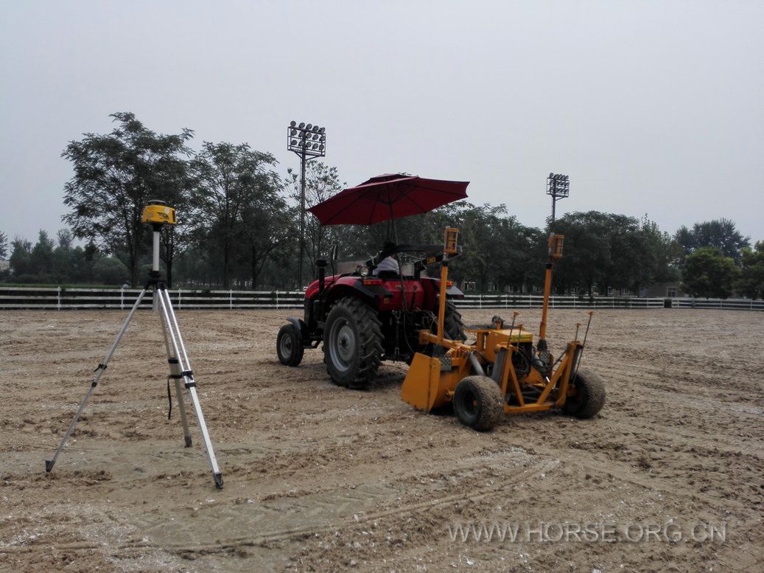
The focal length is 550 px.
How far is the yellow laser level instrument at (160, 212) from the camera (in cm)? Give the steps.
Endpoints: (141, 212), (175, 212)
True span ≈ 24.0 cm
Span in pixels = 175 - 141 = 34 px
Depth = focal length × true span / span in pixels = 550 × 24.0 / 34 = 388.2 cm
